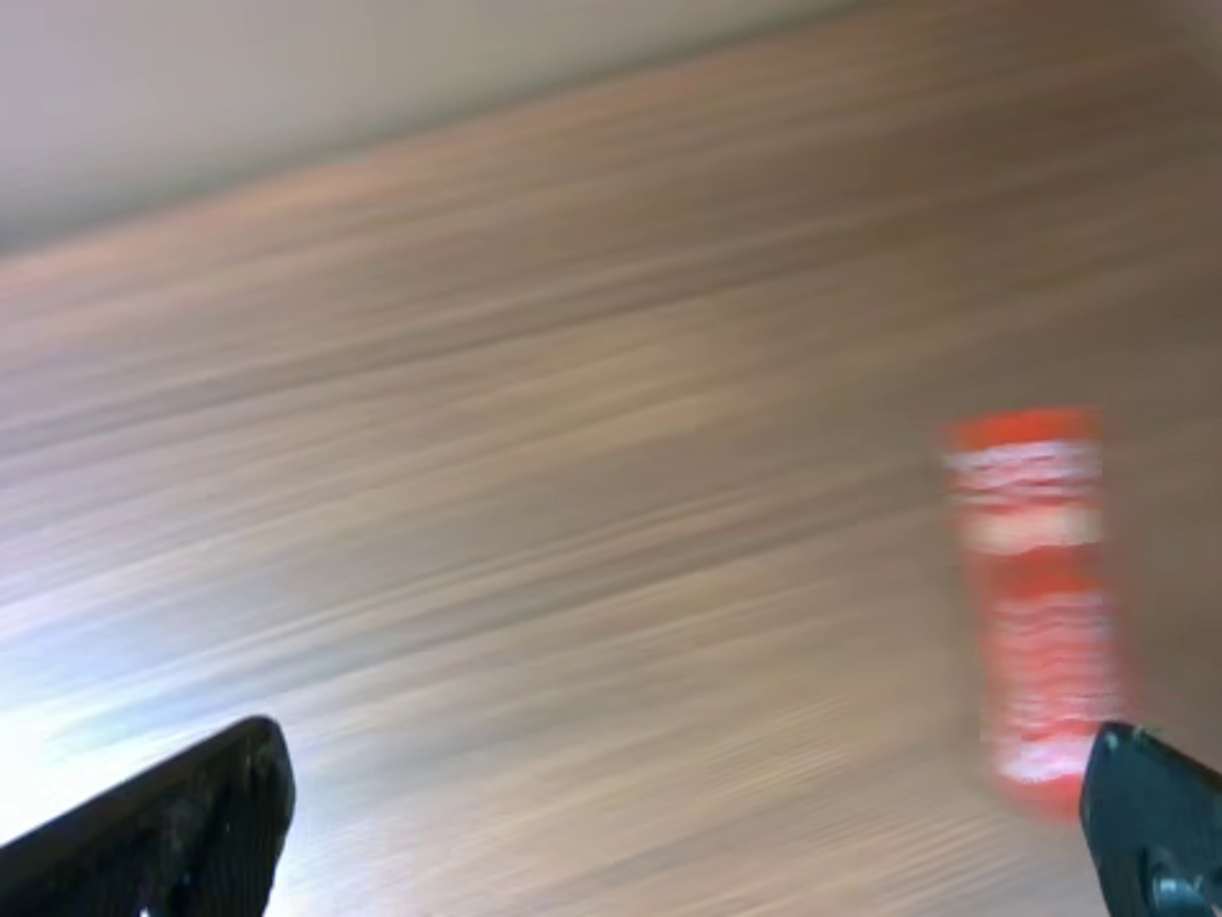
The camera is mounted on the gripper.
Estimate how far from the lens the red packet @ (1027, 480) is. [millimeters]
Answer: 327 mm or so.
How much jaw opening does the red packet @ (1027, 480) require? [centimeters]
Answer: I'd say 5.0 cm.
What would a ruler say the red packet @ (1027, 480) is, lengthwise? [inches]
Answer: Approximately 5.9 in.
